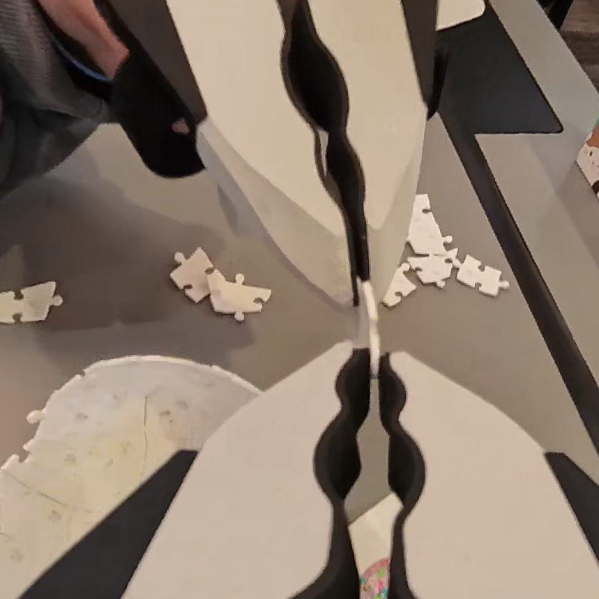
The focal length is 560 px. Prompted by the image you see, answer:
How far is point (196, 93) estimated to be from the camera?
0.15 m

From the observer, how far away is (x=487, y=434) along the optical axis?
0.301 ft

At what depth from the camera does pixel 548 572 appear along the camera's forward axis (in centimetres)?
6.4

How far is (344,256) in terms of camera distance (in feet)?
0.48

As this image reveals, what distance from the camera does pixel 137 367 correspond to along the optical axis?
9.18 inches

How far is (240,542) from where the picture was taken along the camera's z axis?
74 mm

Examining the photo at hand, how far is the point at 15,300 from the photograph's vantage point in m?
0.35

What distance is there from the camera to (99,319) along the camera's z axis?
352 mm

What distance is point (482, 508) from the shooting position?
7.6 cm
